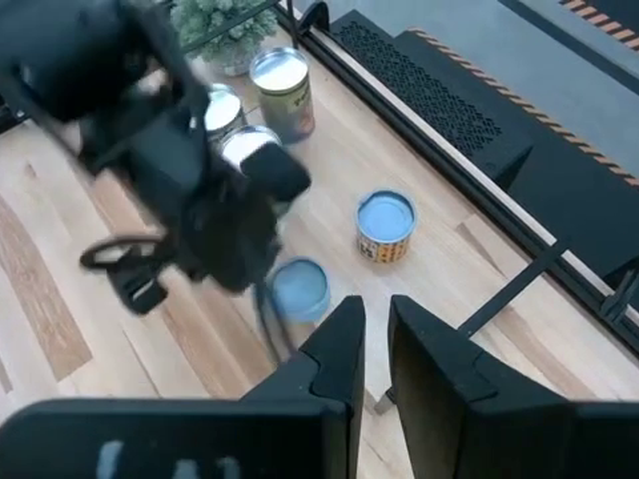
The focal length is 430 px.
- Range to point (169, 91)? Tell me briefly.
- The scene depth at point (169, 91) is 25.3 cm.
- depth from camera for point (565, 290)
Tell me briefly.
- The scene depth at point (565, 290) is 50.7 cm.
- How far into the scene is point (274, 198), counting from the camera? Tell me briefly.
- The range from the camera to point (274, 198) is 36.7 cm.
